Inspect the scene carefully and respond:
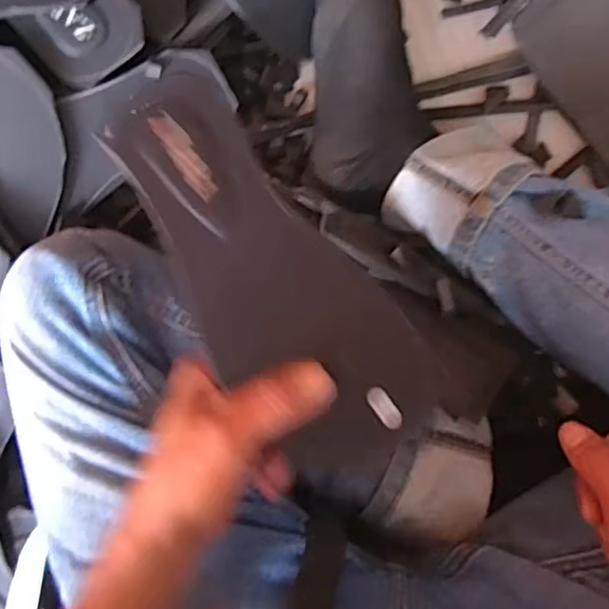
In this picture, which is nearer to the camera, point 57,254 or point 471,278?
point 57,254

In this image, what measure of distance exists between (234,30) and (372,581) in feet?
1.414

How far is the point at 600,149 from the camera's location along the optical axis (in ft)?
1.629

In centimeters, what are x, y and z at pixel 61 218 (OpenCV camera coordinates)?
(-19.0, -6.9, 46.3)

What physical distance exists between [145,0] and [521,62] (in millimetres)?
313

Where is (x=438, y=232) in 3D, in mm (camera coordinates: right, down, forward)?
(101, -57, 460)

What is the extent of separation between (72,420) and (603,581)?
33.5cm

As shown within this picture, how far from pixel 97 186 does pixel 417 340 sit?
275 millimetres

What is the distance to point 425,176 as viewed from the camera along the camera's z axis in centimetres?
45.5

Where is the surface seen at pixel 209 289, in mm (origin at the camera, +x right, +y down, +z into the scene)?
(-54, -11, 345)

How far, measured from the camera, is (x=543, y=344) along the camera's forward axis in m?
0.464

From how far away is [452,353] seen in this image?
1.543 feet

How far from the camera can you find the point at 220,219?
0.348m

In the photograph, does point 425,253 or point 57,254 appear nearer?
point 57,254

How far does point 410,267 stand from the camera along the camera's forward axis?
46.2 centimetres

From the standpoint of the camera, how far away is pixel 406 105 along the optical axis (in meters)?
0.468

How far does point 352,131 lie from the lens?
0.467 metres

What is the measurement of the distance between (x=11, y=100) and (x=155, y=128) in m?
0.161

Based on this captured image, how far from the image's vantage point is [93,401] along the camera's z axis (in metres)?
0.398

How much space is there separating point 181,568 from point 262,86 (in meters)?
0.377
